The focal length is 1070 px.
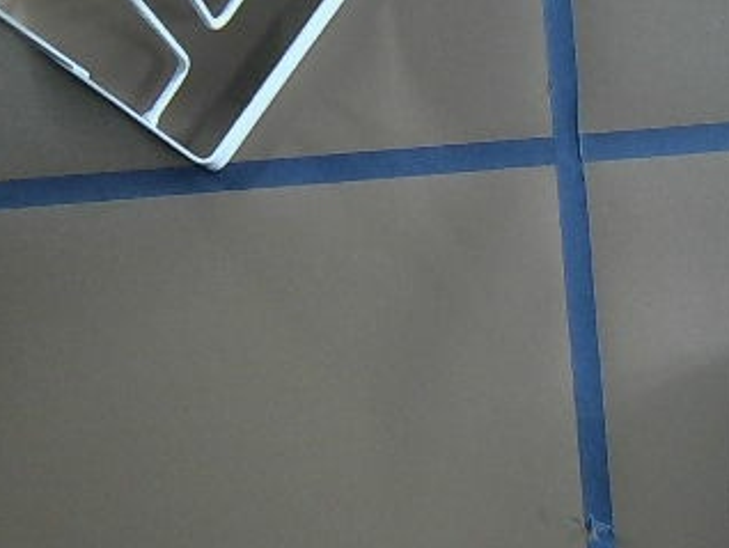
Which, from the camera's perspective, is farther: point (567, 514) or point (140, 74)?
point (140, 74)

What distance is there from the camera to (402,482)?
36.2 cm

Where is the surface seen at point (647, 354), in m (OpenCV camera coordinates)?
(0.097, 0.027, 0.359)

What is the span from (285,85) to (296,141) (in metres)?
0.019

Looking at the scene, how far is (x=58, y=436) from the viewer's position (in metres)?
0.375

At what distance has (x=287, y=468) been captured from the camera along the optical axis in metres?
0.367

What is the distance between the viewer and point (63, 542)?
14.62 inches

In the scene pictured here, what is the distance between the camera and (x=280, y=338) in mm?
371

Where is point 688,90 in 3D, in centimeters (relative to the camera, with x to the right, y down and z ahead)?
(11.2, -6.4, 36.6)

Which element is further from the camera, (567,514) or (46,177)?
(46,177)

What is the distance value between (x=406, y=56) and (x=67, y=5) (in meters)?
0.116

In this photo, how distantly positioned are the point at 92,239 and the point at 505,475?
0.163 m

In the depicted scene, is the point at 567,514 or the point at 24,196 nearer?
the point at 567,514

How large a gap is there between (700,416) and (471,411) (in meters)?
0.079

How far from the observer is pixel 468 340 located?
0.365 meters

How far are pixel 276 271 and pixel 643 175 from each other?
0.131 meters

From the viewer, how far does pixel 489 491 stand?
35.9 cm

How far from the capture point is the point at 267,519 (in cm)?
36.6

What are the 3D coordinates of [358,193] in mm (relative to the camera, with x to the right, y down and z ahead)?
(-2, -27, 373)

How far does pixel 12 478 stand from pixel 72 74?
13.9 centimetres

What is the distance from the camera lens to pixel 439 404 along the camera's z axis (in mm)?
364
